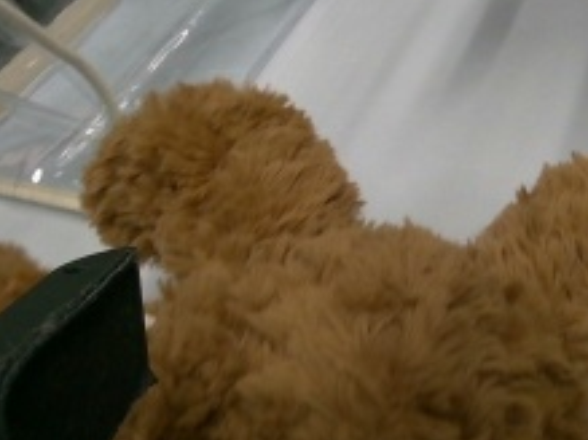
In camera coordinates, the spot at pixel (52, 398) has a depth of 7.0 cm.
The spot at pixel (355, 30) has a depth from the camera of 40.0 cm.
When the spot at pixel (44, 379) and the spot at pixel (130, 280) are compared by distance to the camera, the closer is the spot at pixel (44, 379).
The range from the camera to the spot at pixel (106, 299) is 8.3 cm.
